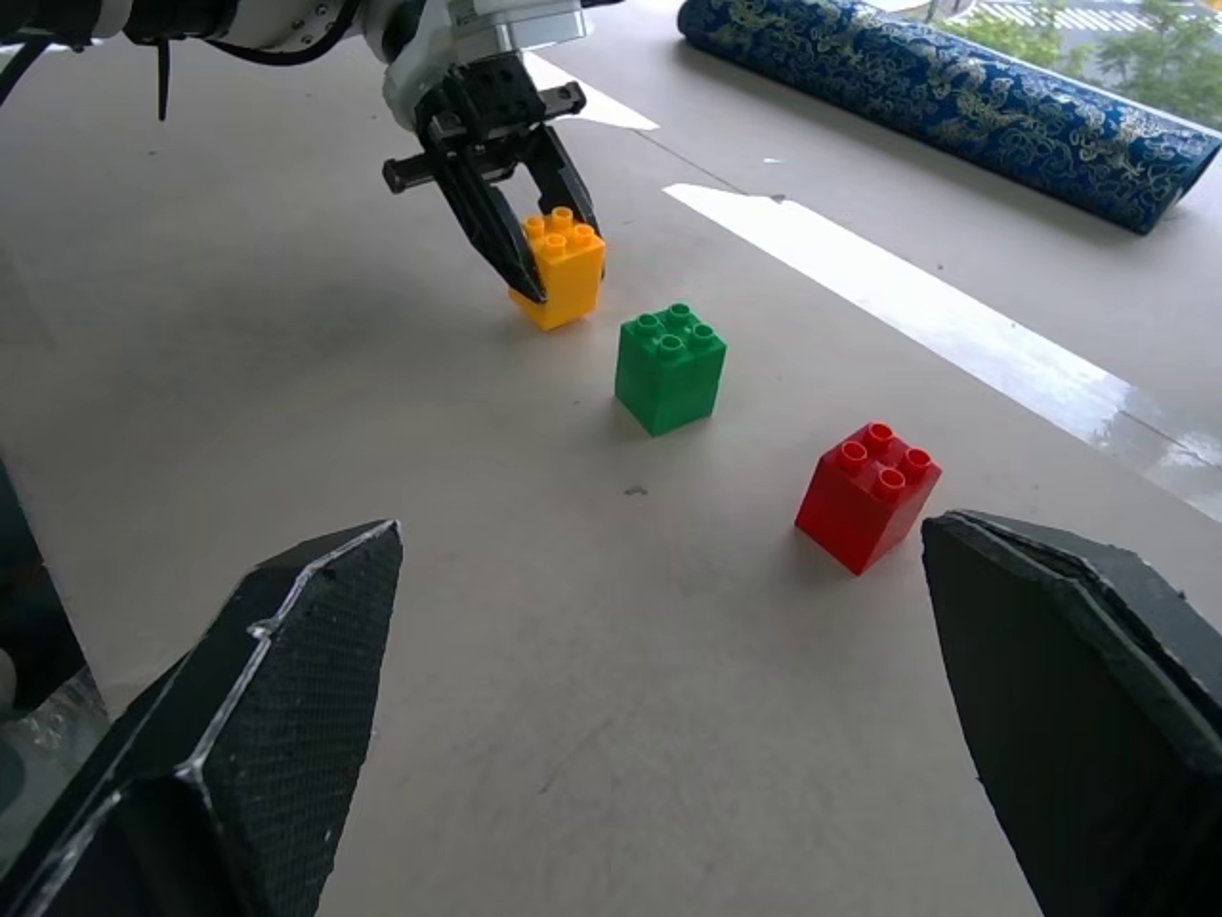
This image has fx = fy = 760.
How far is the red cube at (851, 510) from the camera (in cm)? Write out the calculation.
Actual size ≈ 4.7 cm
Opposite edges: (822, 547), (907, 443)
Size in the image = √((907 - 822)² + (547 - 443)²) = 134 px
Depth = focal length · actual size / size in the image = 760 · 4.7 / 134 = 26.7 cm
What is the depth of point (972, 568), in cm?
8.6
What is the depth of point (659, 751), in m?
0.219
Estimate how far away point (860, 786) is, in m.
0.215
